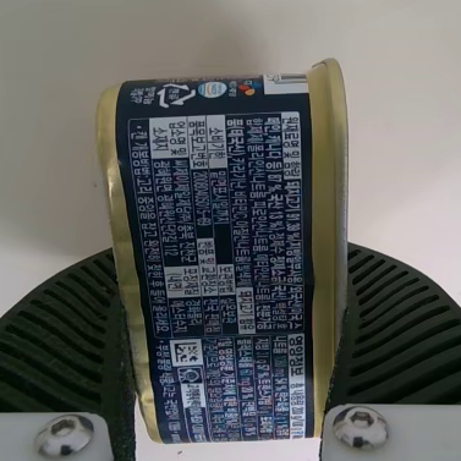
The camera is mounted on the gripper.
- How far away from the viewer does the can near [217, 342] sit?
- I'd say 10.1 centimeters.
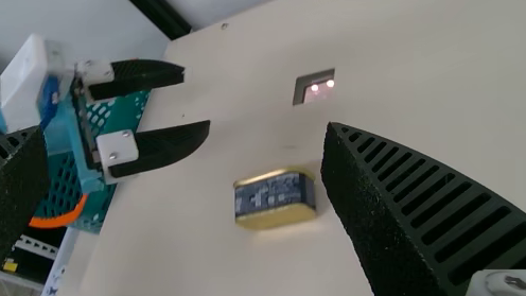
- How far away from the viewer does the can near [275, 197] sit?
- I'd say 47.8 centimeters.
